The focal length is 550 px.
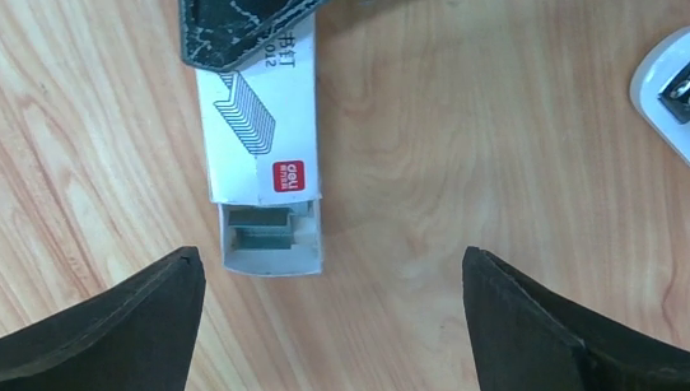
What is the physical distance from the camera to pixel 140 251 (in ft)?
0.574

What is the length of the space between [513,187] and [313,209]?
0.207 feet

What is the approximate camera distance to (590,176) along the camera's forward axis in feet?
0.559

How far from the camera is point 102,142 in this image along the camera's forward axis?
0.527ft

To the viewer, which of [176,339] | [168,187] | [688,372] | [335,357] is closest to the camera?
[688,372]

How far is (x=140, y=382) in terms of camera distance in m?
0.100

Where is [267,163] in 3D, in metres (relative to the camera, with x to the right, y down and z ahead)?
(-0.021, -0.009, 0.147)

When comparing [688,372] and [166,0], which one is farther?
[166,0]

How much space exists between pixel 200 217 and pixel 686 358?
0.439 feet

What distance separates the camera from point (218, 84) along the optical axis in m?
0.138

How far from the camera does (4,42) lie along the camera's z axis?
149 millimetres

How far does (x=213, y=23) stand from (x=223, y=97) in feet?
0.069

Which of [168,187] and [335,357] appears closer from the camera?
[168,187]

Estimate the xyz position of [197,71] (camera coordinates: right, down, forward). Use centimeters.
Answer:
(-3.7, -3.1, 13.7)

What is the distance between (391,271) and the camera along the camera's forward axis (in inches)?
7.12

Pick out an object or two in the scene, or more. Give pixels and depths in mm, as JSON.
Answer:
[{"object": "staples", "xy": [260, 227], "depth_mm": 158}]

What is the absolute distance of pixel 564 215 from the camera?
17.5cm
